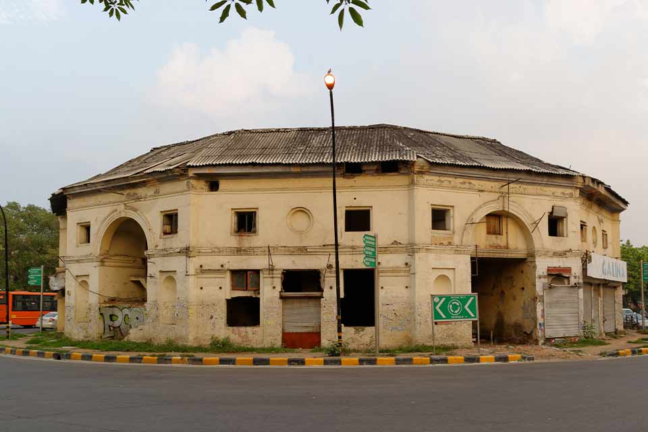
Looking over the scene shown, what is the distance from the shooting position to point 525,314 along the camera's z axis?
25.1m

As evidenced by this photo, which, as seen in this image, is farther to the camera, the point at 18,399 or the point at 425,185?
the point at 425,185

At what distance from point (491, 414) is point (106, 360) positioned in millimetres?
14533

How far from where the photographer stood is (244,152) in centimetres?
2477

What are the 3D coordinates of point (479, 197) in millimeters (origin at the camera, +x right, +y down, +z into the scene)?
(5425, -647, 23953)

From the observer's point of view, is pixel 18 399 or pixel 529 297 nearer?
pixel 18 399

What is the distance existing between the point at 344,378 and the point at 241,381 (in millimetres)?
2279

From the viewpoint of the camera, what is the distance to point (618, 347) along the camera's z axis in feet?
77.9

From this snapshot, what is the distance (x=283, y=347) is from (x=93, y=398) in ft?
37.9

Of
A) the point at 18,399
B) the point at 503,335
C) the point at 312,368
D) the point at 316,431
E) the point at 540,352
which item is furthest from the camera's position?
the point at 503,335

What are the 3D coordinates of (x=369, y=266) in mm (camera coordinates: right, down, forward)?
(1363, 1504, 20547)

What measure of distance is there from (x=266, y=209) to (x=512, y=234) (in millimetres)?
9014

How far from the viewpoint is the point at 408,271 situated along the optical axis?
22.8 metres

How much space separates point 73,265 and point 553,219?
19.1 metres

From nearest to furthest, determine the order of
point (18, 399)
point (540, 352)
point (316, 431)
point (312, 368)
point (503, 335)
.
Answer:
point (316, 431) < point (18, 399) < point (312, 368) < point (540, 352) < point (503, 335)

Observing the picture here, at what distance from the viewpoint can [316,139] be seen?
1025 inches

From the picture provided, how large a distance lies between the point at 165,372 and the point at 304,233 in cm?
780

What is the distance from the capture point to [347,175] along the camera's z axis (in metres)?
23.4

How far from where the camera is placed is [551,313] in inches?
979

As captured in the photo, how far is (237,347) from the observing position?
22844 mm

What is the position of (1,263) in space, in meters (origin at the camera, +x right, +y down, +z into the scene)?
(-28.86, 4.25, 61.38)

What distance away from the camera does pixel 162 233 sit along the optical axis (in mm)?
24688

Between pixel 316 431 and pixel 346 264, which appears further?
pixel 346 264
